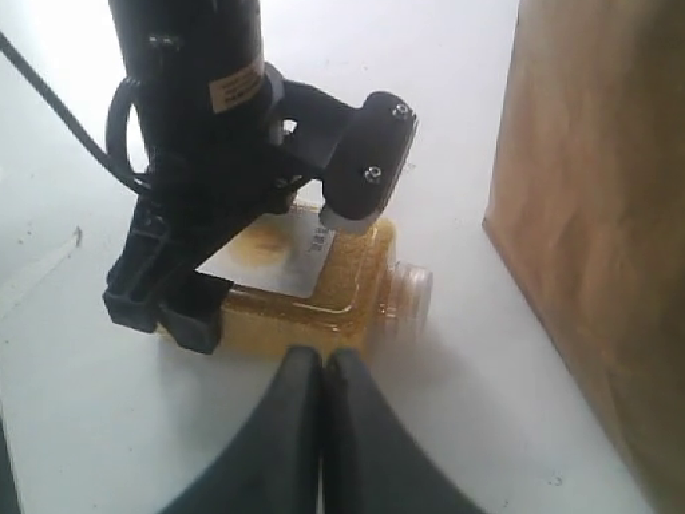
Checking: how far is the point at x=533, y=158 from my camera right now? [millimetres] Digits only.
314
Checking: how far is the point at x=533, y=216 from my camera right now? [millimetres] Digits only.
329
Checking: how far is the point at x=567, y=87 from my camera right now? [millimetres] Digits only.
262
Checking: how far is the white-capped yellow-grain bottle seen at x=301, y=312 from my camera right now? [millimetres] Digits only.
309
